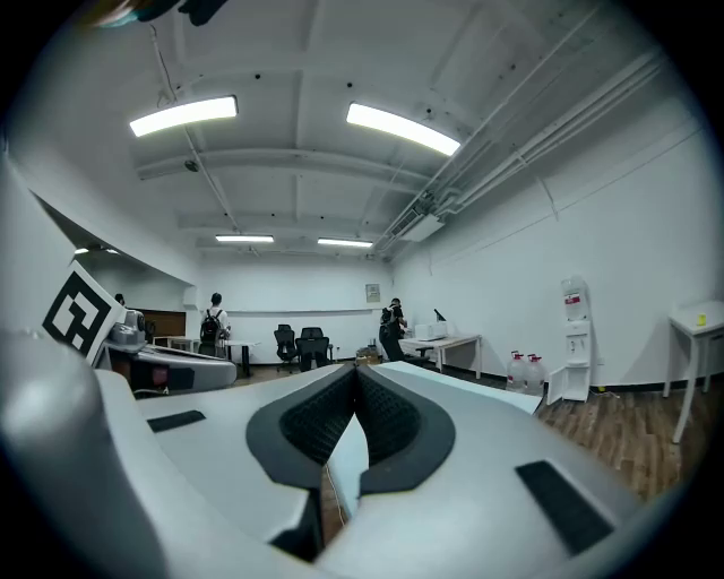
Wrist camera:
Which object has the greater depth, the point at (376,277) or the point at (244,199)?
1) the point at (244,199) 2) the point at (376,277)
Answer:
2
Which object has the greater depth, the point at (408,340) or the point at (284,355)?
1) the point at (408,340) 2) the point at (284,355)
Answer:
2
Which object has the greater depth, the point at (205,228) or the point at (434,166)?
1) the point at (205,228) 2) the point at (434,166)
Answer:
1
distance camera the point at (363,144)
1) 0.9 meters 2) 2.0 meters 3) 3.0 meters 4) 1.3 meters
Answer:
2
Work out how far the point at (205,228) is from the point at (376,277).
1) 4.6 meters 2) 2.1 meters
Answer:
1
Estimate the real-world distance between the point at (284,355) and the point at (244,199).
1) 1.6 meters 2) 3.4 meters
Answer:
2
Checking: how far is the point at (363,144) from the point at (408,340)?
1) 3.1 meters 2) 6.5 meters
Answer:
1
